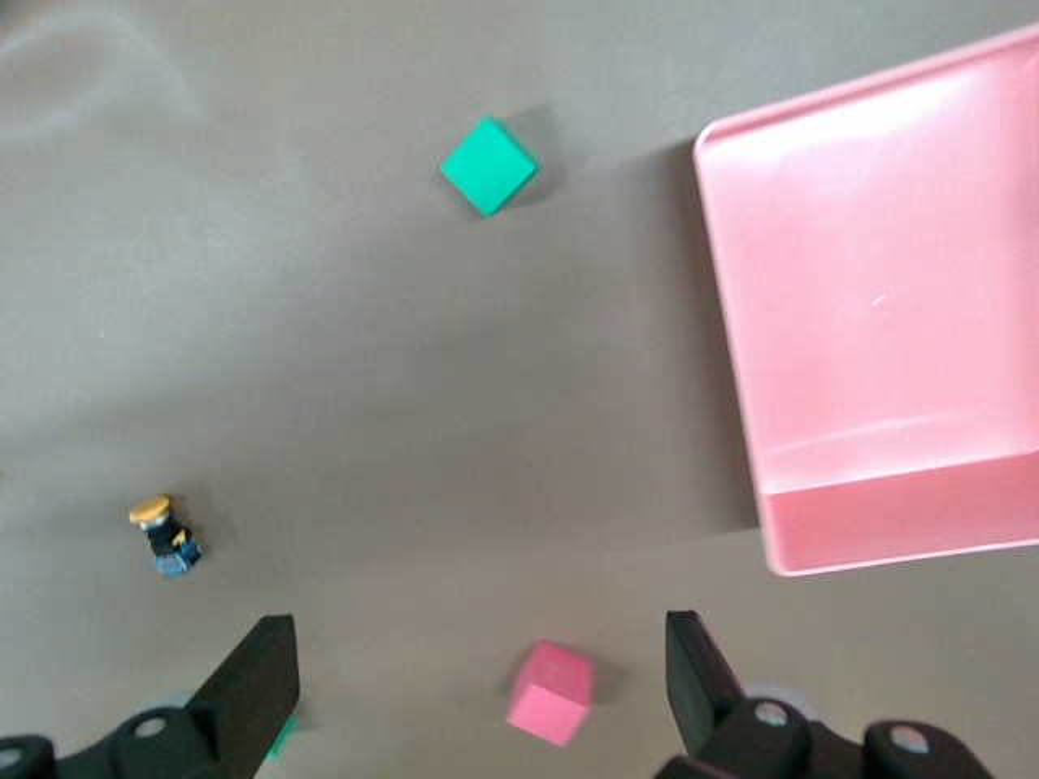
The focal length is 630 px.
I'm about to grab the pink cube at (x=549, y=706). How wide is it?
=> Approximately 3.2 in
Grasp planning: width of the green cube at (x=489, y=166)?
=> Approximately 2.0 in
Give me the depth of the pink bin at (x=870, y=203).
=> Approximately 17.7 in
